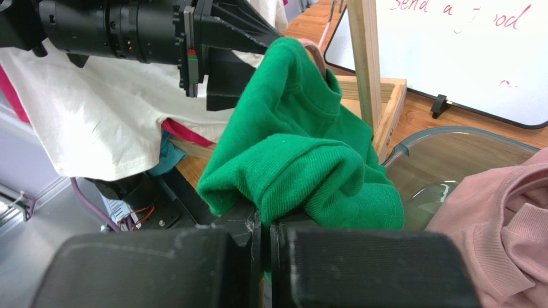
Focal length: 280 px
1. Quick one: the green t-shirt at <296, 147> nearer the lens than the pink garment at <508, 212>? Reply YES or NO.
YES
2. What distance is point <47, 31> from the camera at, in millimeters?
~216 millimeters
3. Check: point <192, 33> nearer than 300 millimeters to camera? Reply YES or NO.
YES
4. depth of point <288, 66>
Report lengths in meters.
~0.137 meters
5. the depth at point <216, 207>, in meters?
~0.105 meters
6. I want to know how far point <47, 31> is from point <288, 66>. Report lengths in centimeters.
~20.9 centimeters
